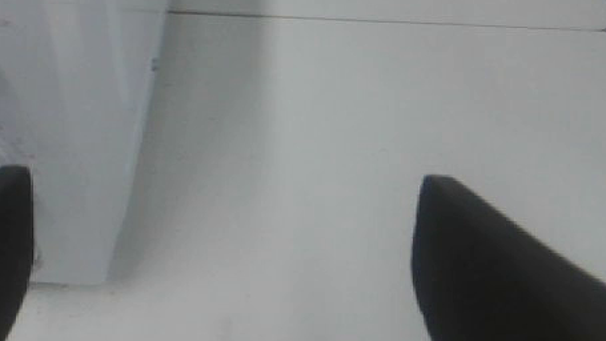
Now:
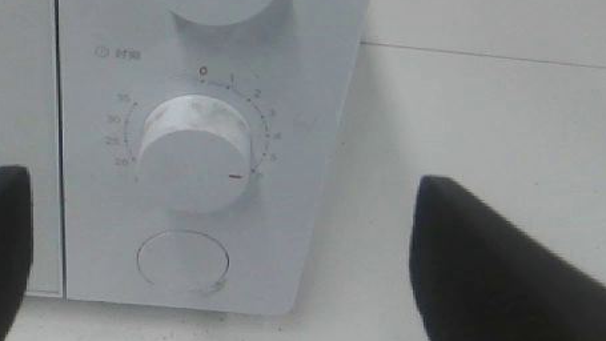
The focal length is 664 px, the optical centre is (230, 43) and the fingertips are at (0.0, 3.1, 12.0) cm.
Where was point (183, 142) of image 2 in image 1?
out of view
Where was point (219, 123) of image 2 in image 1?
out of view
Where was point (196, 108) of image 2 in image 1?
out of view
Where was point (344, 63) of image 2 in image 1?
[56, 102]
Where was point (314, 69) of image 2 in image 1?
[36, 108]
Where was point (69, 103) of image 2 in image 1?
out of view
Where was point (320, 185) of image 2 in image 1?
[84, 191]
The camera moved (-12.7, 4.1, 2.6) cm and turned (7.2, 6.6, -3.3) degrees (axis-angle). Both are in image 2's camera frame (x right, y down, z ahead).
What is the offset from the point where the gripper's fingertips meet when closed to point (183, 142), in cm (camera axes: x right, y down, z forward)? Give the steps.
In image 1: out of view, so can't triangulate
Depth ≈ 20.1 cm
Right of the camera = (x − centre x) × depth ÷ focal length = (183 − 230) × 20.1 ÷ 664 = -1.4 cm
Down from the camera = (y − centre y) × depth ÷ focal length = (142 − 43) × 20.1 ÷ 664 = 3.0 cm
Offset = (right, down, depth) − fingertips = (-1.4, 3.0, 20.1) − (0.0, 3.1, 12.0) = (-1.4, -0.1, 8.1) cm
Would closing now pinch that exact spot? no
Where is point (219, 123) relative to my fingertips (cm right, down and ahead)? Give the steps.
In image 1: out of view, so can't triangulate
Depth ≈ 20.4 cm
Right of the camera = (x − centre x) × depth ÷ focal length = (219 − 230) × 20.4 ÷ 664 = -0.3 cm
Down from the camera = (y − centre y) × depth ÷ focal length = (123 − 43) × 20.4 ÷ 664 = 2.5 cm
Offset = (right, down, depth) − fingertips = (-0.3, 2.5, 20.4) − (0.0, 3.1, 12.0) = (-0.3, -0.6, 8.4) cm
Would closing now pinch that exact spot? no
